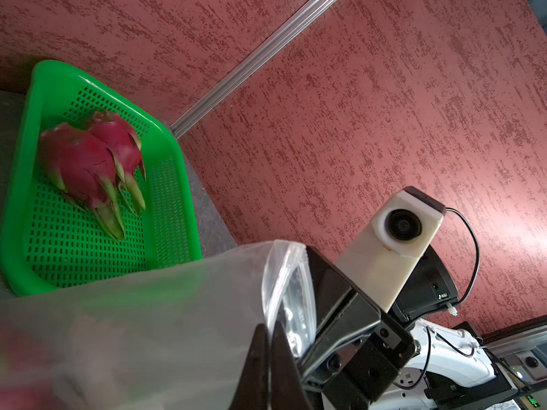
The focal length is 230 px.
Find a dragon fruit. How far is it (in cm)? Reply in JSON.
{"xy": [75, 157], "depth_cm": 33.4}
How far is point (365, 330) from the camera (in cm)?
14.1
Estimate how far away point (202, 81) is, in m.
0.668
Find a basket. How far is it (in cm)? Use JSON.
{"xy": [56, 250], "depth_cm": 33.0}
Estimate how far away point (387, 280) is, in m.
0.167
